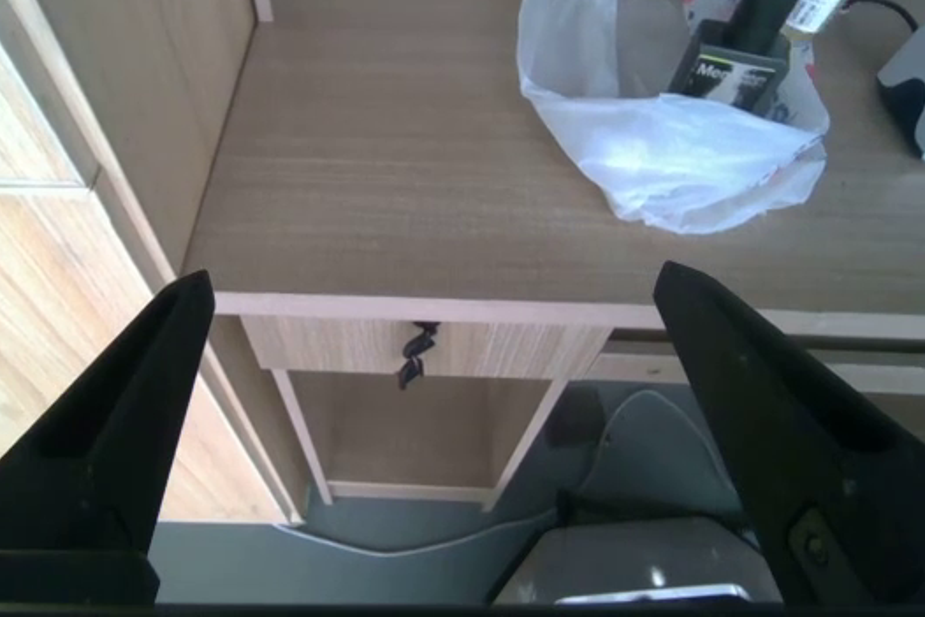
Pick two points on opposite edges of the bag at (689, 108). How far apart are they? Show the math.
True span ≈ 19.8 cm
Edge pixels: (535, 108), (823, 108)
Span in the image = 823 − 535 = 288 px
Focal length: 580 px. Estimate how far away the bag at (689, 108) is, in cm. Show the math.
Depth = focal length × true span / span in the image = 580 × 19.8 / 288 = 39.9 cm
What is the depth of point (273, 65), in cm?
52.6
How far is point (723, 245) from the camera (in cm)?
41.7
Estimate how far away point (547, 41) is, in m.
0.490
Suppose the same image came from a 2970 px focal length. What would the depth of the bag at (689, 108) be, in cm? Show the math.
Depth = focal length × true span / span in the image = 2970 × 19.8 / 288 = 204.2 cm
